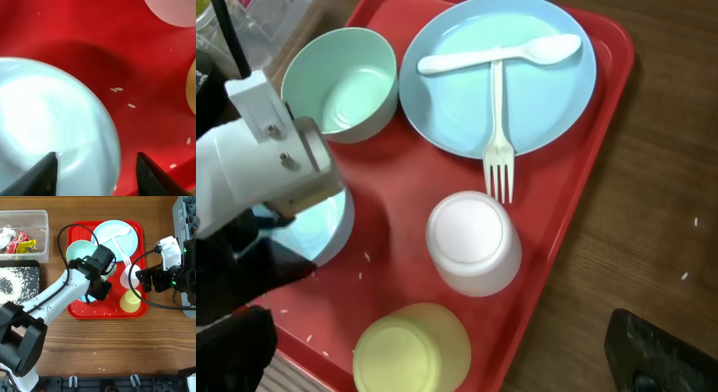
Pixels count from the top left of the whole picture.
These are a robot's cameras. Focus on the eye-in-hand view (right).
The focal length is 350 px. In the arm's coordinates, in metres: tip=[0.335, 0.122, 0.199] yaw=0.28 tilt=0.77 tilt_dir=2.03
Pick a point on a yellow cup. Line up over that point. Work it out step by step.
Yellow cup: at (410, 349)
Where the gripper would land: (479, 318)
Offset right in the image: about -0.037 m
Offset up in the image: about -0.017 m
Image right, in the arm's axes = (cos(yaw), sin(yaw)) = (cos(0.28), sin(0.28)) = (0.961, 0.276)
Image up, in the arm's axes = (-sin(yaw), cos(yaw)) = (-0.276, 0.961)
Move = offset right * image right + offset up * image up = -0.037 * (0.961, 0.276) + (-0.017) * (-0.276, 0.961) = (-0.031, -0.027) m
New position = tip + move = (0.335, 0.122) + (-0.031, -0.027) = (0.304, 0.095) m
Length of the move = sqrt((-0.031)^2 + (-0.027)^2) = 0.041 m
Already lined up (within 0.02 m)? 0.041 >= 0.02, so no
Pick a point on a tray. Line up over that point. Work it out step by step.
Tray: at (563, 180)
Where the gripper would land: (479, 318)
Offset right in the image: about 0.077 m
Offset up in the image: about 0.115 m
Image right, in the arm's axes = (cos(yaw), sin(yaw)) = (cos(0.28), sin(0.28)) = (0.961, 0.276)
Image up, in the arm's axes = (-sin(yaw), cos(yaw)) = (-0.276, 0.961)
Move = offset right * image right + offset up * image up = 0.077 * (0.961, 0.276) + 0.115 * (-0.276, 0.961) = (0.042, 0.132) m
New position = tip + move = (0.335, 0.122) + (0.042, 0.132) = (0.377, 0.254) m
Length of the move = sqrt(0.042^2 + 0.132^2) = 0.139 m
Already lined up (within 0.02 m)? 0.139 >= 0.02, so no
